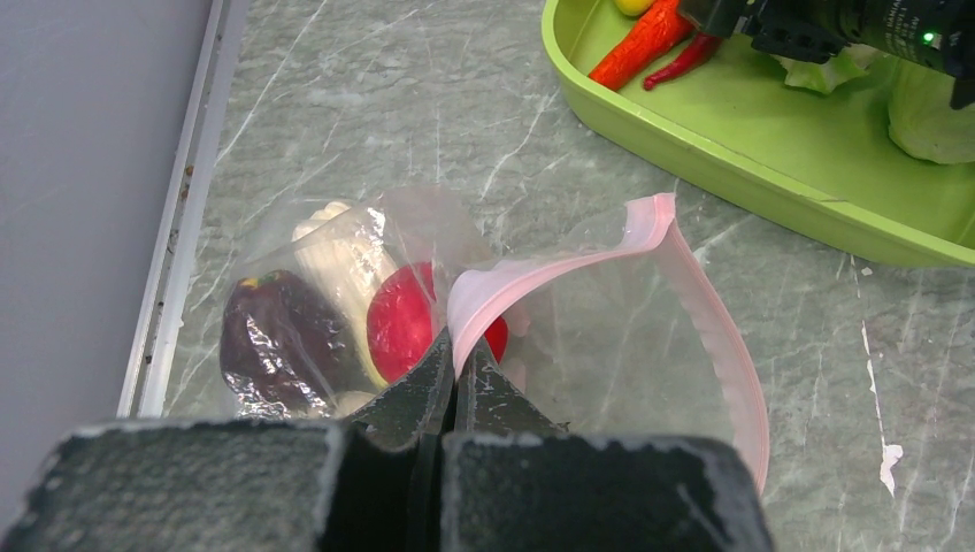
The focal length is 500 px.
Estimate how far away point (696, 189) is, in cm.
38.6
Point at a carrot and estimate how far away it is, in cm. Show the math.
Position in the image: (661, 28)
Opposite edges: (629, 33), (655, 59)
Span in pixels = sqrt((655 - 629)**2 + (59 - 33)**2) = 37 px
Physical span ~ 2.9 cm
Distance from the camera = focal length * physical span / span in pixels = 500 * 2.9 / 37 = 39.2 cm
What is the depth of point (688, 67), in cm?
40.1
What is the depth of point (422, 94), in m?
0.421
